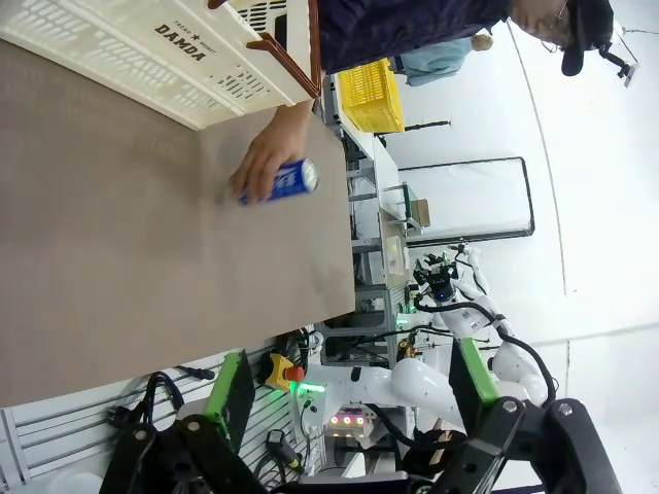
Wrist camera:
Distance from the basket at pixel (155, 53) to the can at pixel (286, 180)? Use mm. Approximately 311 mm.
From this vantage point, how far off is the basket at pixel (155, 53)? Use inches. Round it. Its depth is about 12 in.
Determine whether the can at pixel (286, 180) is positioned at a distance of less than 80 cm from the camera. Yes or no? Yes.
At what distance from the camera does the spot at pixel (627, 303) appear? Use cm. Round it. Looks like 354 cm.
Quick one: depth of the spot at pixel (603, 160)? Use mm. Somewhere near 3732 mm.
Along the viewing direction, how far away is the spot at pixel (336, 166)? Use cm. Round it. I'd estimate 120 cm.
